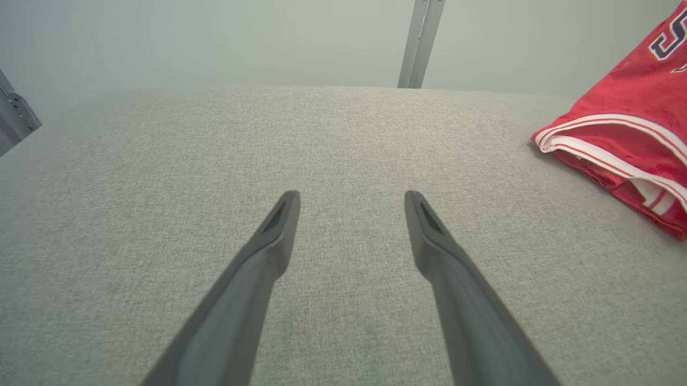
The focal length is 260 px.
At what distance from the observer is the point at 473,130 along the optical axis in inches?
12.52

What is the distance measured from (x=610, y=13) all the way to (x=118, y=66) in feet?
4.168

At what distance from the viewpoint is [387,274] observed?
0.569 ft

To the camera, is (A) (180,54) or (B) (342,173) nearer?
(B) (342,173)

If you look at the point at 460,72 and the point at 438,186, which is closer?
the point at 438,186

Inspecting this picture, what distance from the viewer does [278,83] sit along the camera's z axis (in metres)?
0.682

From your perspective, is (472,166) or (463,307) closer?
(463,307)

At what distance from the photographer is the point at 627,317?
168 mm

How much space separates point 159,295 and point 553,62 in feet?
3.358

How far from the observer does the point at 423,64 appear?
0.711m

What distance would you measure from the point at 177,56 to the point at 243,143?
0.520 metres

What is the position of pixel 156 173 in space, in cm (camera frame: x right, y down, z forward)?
(-16.3, -0.9, 22.3)

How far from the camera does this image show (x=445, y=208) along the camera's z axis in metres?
0.218

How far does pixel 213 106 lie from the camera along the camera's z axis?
32.4cm

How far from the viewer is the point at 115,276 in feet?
0.513

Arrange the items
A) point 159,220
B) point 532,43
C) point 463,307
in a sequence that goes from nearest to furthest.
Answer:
1. point 463,307
2. point 159,220
3. point 532,43

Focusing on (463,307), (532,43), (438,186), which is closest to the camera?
(463,307)

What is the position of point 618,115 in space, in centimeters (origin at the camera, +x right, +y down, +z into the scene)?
(27.2, -6.8, 24.7)

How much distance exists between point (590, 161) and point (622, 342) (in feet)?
0.551

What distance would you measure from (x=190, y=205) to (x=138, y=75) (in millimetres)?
630

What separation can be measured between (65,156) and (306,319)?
284mm

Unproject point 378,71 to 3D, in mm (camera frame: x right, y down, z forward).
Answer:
(94, -306, 705)

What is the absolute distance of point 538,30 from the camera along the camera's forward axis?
680 millimetres
